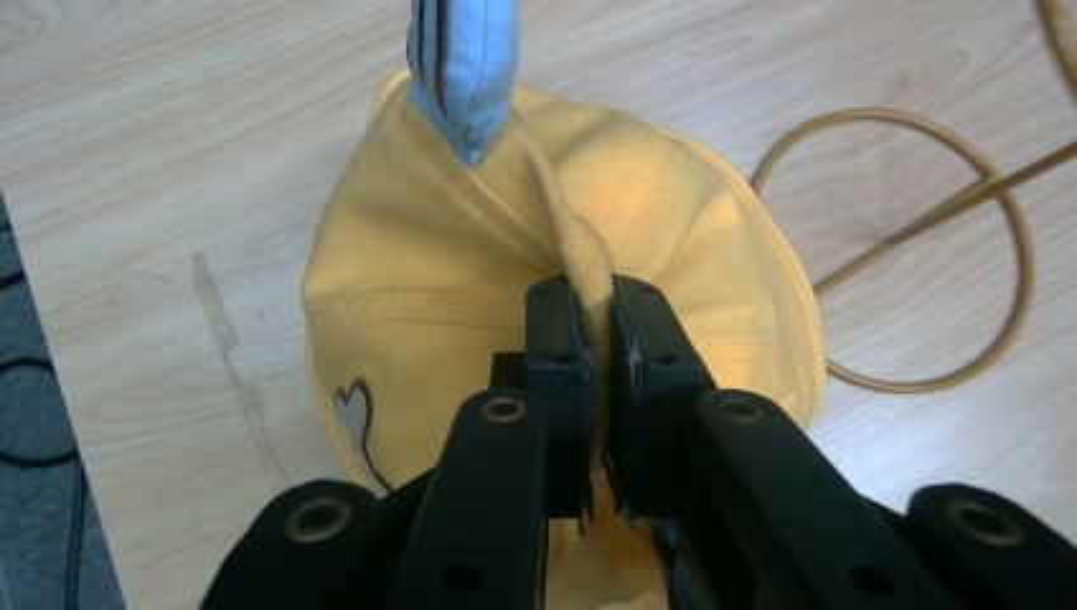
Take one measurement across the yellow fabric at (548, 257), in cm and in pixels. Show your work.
Real span ≈ 13.9 cm
Opposite edges: (303, 293), (773, 225)
Apparent span = √((773 - 303)² + (293 - 225)²) = 475 px
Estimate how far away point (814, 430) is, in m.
0.28
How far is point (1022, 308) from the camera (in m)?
0.29
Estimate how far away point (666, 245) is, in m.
0.14
